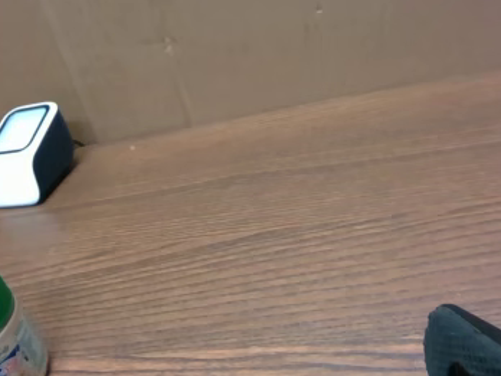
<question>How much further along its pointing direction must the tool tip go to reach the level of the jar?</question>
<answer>about 141 millimeters</answer>
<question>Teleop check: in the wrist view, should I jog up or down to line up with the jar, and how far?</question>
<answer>down: 156 millimeters</answer>
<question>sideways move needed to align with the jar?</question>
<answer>left: 127 millimeters</answer>
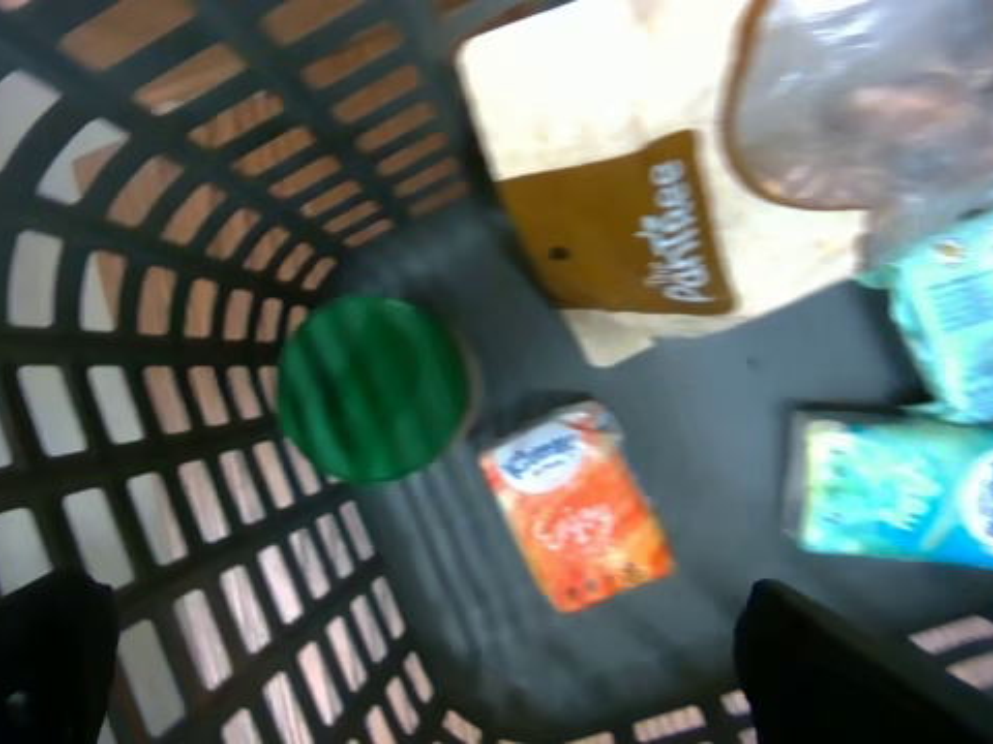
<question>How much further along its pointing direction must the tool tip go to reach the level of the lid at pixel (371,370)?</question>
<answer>about 133 millimeters</answer>
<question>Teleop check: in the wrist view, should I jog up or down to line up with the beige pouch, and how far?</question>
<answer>up: 11 millimeters</answer>
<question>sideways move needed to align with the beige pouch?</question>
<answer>right: 82 millimeters</answer>
